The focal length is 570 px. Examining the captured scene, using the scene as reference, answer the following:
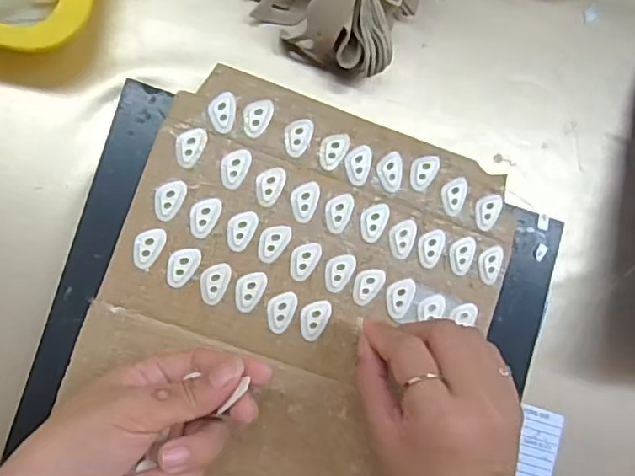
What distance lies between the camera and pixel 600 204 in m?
0.437

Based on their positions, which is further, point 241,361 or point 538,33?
point 538,33

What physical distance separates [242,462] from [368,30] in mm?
274

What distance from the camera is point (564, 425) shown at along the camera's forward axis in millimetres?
418

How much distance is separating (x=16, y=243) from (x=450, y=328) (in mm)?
269

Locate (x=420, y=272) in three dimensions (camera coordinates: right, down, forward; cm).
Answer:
(6.4, 2.2, 37.3)

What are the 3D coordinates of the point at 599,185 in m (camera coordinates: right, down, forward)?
(0.201, -0.038, 0.437)

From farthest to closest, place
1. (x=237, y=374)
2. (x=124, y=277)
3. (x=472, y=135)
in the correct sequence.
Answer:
(x=472, y=135), (x=124, y=277), (x=237, y=374)

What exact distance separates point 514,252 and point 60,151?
0.303m

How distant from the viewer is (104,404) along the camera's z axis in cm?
25.5

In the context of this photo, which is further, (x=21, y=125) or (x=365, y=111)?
(x=365, y=111)

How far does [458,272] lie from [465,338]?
82 millimetres

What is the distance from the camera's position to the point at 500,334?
1.264 ft

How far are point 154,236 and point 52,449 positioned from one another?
13.3 centimetres

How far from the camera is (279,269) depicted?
13.89 inches

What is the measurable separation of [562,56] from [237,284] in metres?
0.292

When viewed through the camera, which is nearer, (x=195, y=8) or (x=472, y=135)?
(x=195, y=8)

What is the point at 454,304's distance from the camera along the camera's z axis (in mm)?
376

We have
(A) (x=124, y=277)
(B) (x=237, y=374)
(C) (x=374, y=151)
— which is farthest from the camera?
(C) (x=374, y=151)

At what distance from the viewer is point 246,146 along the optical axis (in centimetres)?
35.2

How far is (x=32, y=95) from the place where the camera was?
35.0cm

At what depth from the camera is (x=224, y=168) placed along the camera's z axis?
34.6 cm

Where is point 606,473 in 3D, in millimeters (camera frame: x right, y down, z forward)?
(202, 166, 428)
